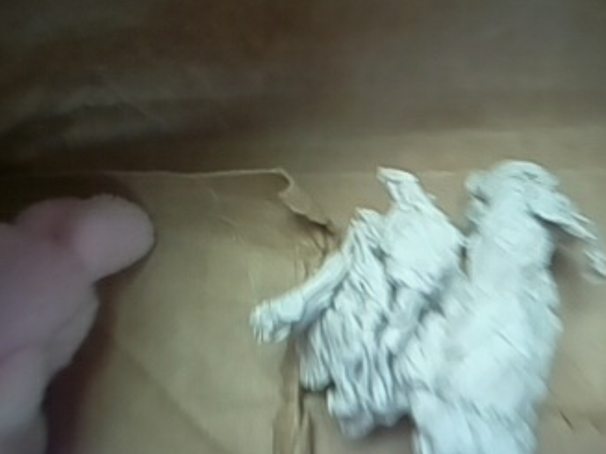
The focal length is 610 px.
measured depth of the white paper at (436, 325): 4 inches
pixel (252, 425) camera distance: 5 inches
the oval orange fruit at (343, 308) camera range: not in the image
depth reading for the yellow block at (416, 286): not in the image
